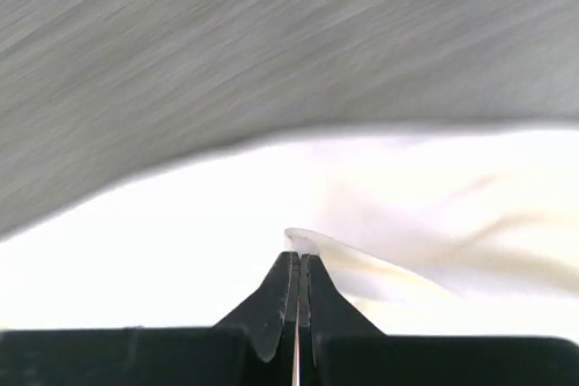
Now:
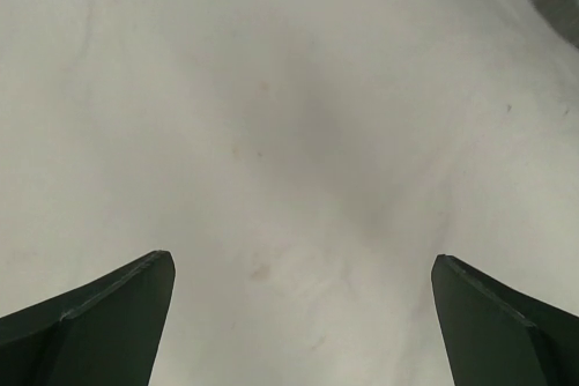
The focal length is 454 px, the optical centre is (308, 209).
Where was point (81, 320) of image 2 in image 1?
on the gripper
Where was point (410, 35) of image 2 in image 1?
out of view
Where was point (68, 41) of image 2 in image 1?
out of view
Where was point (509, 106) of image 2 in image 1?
out of view
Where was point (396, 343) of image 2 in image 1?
hidden
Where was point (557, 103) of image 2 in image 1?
out of view
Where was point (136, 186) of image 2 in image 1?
[147, 50]
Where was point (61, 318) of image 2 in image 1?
on the gripper
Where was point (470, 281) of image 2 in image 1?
on the gripper
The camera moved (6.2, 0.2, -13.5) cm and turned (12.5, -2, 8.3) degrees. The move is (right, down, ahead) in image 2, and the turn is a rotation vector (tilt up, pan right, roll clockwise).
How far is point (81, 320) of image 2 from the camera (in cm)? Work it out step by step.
Same point in image 1: it moves with the camera, so can't triangulate
Estimated depth: about 8.9 cm
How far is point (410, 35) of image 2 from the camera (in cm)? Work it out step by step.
Same point in image 1: out of view, so can't triangulate
Estimated depth: about 31.3 cm
